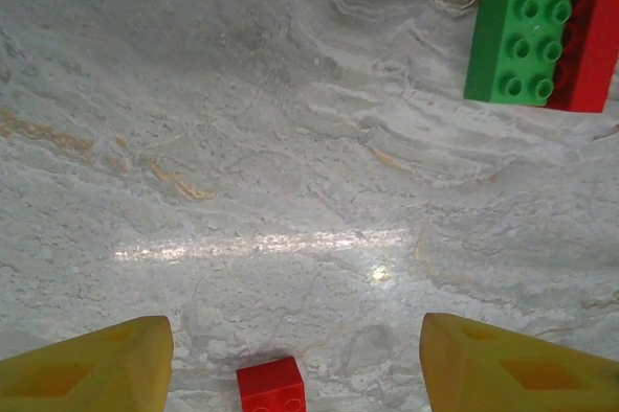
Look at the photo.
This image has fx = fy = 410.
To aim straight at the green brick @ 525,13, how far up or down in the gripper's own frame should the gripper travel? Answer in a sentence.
In gripper coordinates, the vertical delta from the gripper's pointing axis to the green brick @ 525,13 is 6.3 cm up.
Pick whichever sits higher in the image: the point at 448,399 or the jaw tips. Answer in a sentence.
In the image, the jaw tips appear higher than the point at 448,399.
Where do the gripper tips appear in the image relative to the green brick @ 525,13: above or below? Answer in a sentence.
The gripper tips appear below the green brick @ 525,13 in the image.
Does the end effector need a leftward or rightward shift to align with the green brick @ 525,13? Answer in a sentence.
Relative to the end effector, the green brick @ 525,13 falls on the right.
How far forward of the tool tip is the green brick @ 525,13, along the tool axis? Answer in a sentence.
Along the gripper's pointing direction, the green brick @ 525,13 lies ahead of the fingertips by 11.9 cm.
